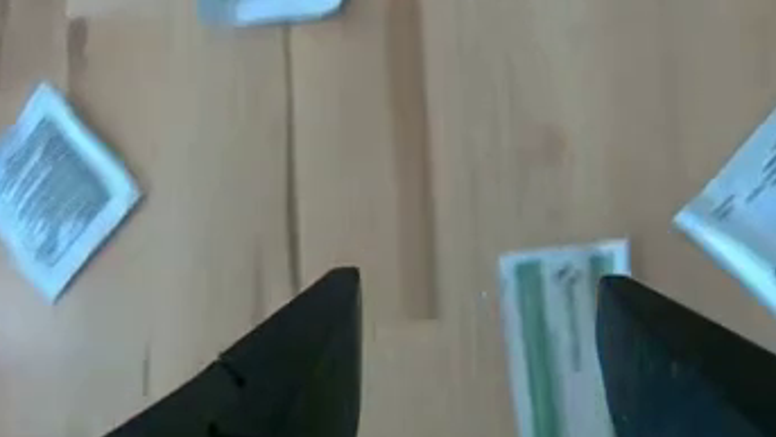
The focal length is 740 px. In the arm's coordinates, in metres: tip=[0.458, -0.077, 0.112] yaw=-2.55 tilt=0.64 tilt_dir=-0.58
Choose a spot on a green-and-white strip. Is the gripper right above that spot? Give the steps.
Green-and-white strip: at (557, 397)
Where the gripper would land: (556, 323)
Offset right in the image ≈ -0.001 m
Offset up in the image ≈ -0.019 m
Image right, in the arm's axes = (cos(yaw), sin(yaw)) = (cos(-2.55), sin(-2.55)) = (-0.830, -0.558)
Image up, in the arm's axes = (-sin(yaw), cos(yaw)) = (0.558, -0.830)
Move = offset right · image right + offset up · image up = -0.001 · (-0.830, -0.558) + (-0.019) · (0.558, -0.830) = (-0.010, 0.016) m
Goal = tip + move = (0.458, -0.077) + (-0.010, 0.016) = (0.448, -0.061) m
Distance to move = √((-0.010)² + 0.016²) = 0.019 m
Lined up (within 0.02 m)? 0.019 < 0.02, so yes
